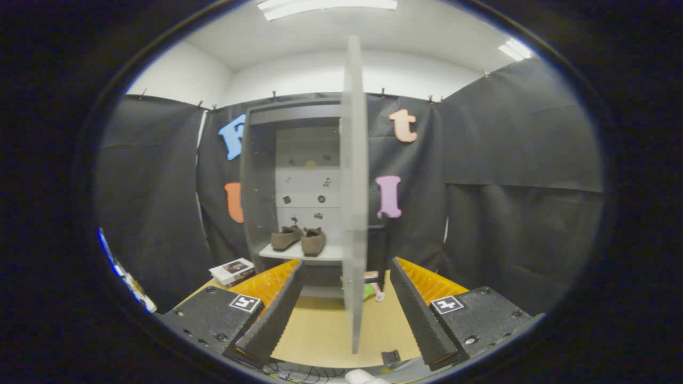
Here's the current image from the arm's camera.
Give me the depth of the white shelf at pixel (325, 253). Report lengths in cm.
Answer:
65.8 cm
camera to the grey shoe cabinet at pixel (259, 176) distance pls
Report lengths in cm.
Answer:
64.2 cm
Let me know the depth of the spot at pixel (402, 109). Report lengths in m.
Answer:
1.026 m
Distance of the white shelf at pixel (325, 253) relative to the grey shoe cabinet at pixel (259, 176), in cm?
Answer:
44.4 cm
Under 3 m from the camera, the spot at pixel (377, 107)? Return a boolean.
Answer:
true
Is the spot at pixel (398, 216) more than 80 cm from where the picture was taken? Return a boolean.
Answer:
true
